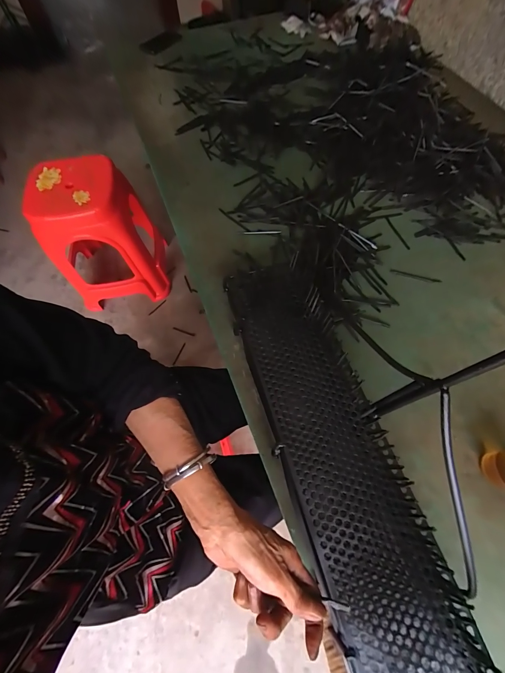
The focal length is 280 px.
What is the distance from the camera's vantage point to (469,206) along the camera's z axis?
0.674m

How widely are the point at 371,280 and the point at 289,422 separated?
1.226 feet

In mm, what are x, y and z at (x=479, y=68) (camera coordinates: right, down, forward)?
(669, -792, 827)

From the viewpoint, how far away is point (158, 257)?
1.451 metres

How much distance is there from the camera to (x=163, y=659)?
0.813m

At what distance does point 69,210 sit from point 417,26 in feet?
4.108

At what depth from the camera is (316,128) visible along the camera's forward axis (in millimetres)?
737

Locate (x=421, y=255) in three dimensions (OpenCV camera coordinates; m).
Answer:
(0.373, -0.178, 0.618)

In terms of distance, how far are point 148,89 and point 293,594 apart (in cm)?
140.1

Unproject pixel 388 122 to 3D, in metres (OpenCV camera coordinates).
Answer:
(0.322, -0.506, 0.661)

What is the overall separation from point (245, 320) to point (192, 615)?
0.965 metres

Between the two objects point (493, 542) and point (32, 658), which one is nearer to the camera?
point (32, 658)

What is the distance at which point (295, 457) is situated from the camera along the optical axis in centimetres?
38.6

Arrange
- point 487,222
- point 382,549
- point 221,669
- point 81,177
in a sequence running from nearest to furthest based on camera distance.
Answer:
1. point 382,549
2. point 487,222
3. point 221,669
4. point 81,177

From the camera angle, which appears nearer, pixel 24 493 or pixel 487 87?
pixel 24 493

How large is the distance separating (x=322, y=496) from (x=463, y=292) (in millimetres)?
509

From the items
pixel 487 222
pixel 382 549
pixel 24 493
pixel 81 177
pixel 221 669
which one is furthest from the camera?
pixel 81 177

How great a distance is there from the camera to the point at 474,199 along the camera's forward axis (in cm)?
66.8

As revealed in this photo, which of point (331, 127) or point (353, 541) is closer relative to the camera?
point (353, 541)

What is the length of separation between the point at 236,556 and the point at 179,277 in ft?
4.143

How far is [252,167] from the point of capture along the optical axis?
2.552 feet

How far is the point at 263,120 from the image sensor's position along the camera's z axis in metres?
0.821

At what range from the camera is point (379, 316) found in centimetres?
56.5
